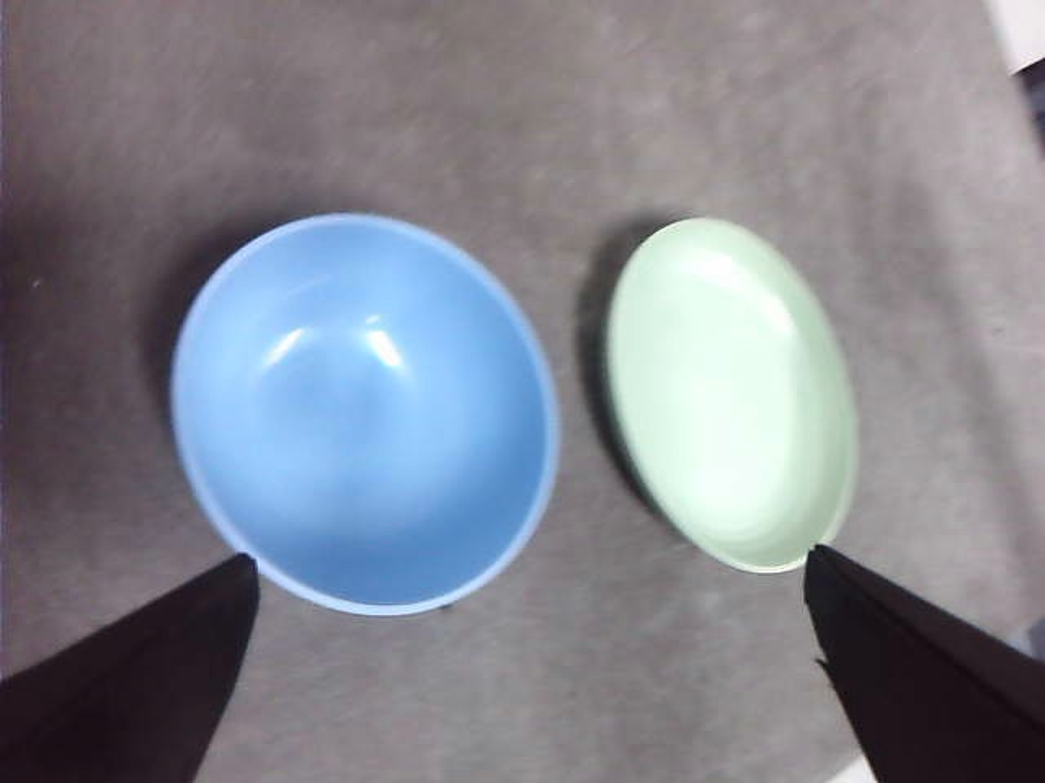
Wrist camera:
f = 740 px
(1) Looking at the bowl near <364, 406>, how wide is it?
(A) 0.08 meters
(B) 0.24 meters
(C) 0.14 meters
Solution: C
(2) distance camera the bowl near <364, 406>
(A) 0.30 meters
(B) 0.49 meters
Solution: A
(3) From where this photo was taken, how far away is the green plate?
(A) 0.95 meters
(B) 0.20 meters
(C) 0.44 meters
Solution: C
